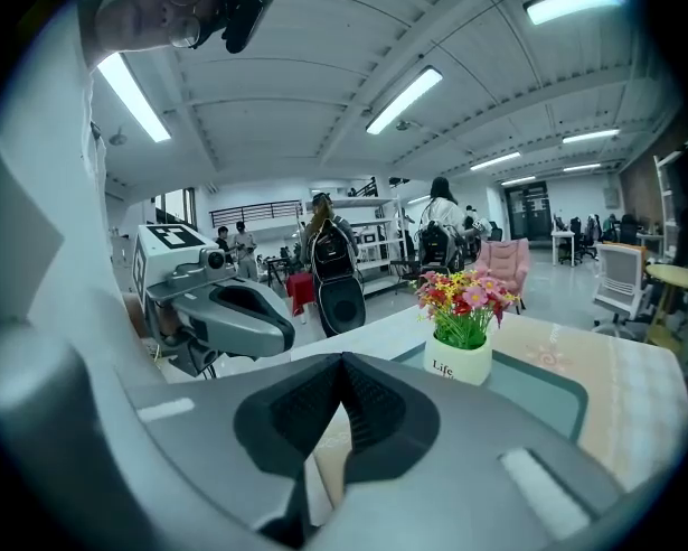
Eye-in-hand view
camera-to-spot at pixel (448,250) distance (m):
1.28
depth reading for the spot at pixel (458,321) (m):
0.25
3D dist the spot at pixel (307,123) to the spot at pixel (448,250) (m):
2.49
